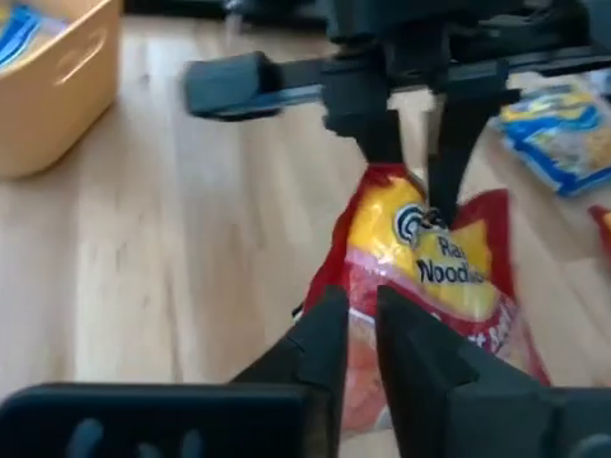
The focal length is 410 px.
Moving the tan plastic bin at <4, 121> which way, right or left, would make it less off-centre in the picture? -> Right
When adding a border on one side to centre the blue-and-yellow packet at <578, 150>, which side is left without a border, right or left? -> Left
